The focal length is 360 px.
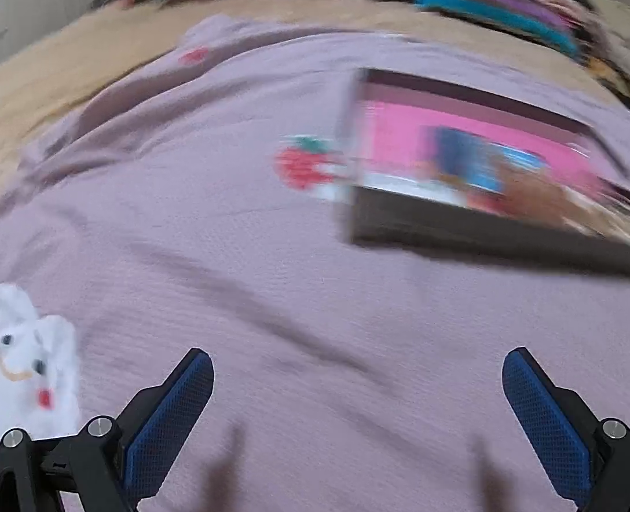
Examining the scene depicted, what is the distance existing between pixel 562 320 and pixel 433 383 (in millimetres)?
104

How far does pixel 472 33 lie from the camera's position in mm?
790

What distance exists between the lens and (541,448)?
0.072 m

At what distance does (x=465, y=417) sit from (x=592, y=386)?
0.297ft

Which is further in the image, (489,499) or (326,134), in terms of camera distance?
(326,134)

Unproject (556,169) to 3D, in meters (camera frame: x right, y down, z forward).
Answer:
(0.256, -0.094, 0.310)

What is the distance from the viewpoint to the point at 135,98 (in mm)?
318

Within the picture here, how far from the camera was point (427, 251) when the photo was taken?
218mm

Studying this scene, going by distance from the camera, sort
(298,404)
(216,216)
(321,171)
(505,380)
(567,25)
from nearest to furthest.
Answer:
(505,380), (298,404), (216,216), (321,171), (567,25)

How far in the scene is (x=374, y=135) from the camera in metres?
0.317

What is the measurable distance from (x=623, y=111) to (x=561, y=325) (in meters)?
0.759

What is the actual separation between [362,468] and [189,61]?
17.81 inches

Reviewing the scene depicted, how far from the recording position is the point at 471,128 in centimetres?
35.0

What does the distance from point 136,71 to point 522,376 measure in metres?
0.585

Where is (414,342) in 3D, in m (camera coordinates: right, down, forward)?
(0.051, 0.045, 0.175)

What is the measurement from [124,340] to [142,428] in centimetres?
11.2

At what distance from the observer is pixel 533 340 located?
17.5 centimetres

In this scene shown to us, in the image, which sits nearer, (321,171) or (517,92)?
(321,171)

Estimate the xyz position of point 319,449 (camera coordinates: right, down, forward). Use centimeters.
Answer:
(0.0, 8.3, 13.8)

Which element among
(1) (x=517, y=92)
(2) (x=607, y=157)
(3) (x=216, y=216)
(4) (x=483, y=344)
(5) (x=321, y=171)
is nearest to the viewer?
(4) (x=483, y=344)

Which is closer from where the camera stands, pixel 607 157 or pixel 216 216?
pixel 216 216

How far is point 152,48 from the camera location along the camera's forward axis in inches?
21.50

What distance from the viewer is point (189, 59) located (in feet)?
1.250
